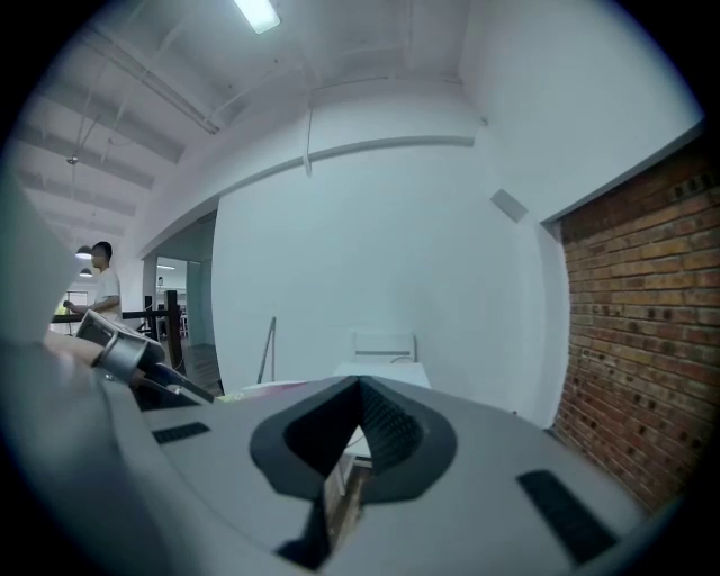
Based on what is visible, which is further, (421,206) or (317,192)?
(317,192)

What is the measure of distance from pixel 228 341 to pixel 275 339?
529mm

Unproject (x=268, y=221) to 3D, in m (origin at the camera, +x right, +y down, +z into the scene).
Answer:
(-0.709, -0.525, 1.148)

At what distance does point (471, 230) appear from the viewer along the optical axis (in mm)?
876

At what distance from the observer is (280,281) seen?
43.25 inches

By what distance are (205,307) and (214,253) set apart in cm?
176.4

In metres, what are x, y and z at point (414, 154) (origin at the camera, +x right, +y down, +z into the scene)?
(0.364, -0.929, 0.956)

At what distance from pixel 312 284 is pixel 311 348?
0.412 m

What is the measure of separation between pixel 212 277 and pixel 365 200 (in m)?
1.486

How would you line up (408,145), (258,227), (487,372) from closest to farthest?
1. (487,372)
2. (408,145)
3. (258,227)

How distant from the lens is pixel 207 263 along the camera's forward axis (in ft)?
7.580

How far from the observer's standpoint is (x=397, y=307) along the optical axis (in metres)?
0.943

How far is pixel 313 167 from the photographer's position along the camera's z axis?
3.596 ft

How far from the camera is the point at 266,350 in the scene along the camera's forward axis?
1027 mm

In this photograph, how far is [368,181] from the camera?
39.72 inches

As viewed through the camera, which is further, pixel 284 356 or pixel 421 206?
pixel 284 356

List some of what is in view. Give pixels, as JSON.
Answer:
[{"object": "person", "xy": [100, 280]}]

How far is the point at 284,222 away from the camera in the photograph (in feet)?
3.664
